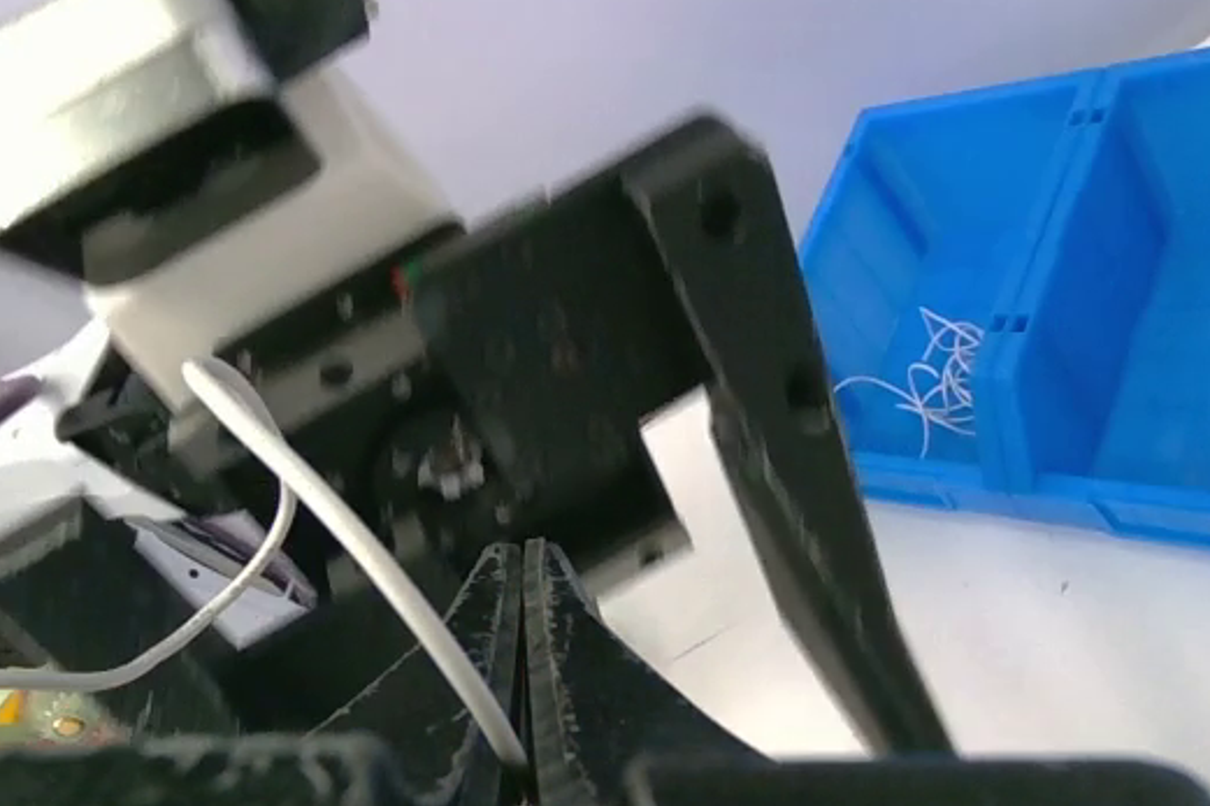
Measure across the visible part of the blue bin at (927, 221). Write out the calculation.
True size ≈ 24.3 cm
Edge pixels: (876, 496), (962, 94)
Apparent size = √((962 - 876)² + (496 - 94)²) = 411 px
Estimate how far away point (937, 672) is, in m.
0.542
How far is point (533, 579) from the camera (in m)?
0.122
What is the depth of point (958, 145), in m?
0.614
